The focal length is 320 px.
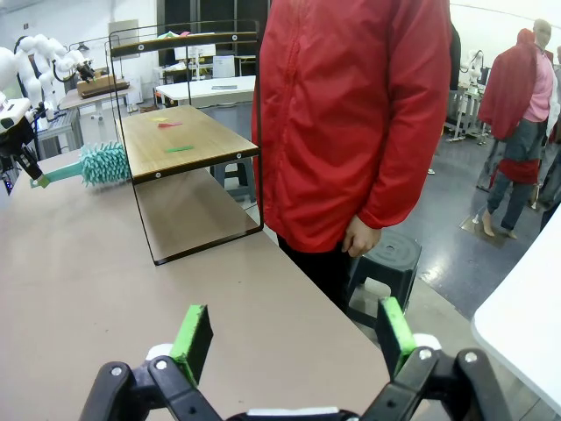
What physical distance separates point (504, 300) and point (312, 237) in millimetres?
394

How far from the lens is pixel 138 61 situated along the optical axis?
462.3cm

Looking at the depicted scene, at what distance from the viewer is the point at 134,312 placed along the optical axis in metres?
0.409

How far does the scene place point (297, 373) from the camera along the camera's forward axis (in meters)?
0.345

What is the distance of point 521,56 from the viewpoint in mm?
1380

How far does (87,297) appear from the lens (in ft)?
1.387

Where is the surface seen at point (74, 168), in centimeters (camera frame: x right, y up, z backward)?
(-50.0, 12.3, -64.2)

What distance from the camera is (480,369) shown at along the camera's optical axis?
3.08 inches

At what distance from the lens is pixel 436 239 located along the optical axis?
204.5 centimetres

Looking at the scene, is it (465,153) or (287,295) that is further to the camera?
(465,153)

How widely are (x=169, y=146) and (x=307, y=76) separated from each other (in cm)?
26.1

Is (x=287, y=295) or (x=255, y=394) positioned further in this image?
(x=287, y=295)

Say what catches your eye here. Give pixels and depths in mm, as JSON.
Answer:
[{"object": "shelf", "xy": [188, 139], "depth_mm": 531}, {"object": "brush", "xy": [103, 163], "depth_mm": 684}, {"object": "stool", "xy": [381, 267], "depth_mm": 1221}]

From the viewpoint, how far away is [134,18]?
4.539m

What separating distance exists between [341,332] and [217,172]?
1982 mm

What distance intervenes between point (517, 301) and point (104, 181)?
3.073ft

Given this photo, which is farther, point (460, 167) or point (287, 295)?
point (460, 167)

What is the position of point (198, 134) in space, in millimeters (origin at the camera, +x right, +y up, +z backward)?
(-154, 158, -555)
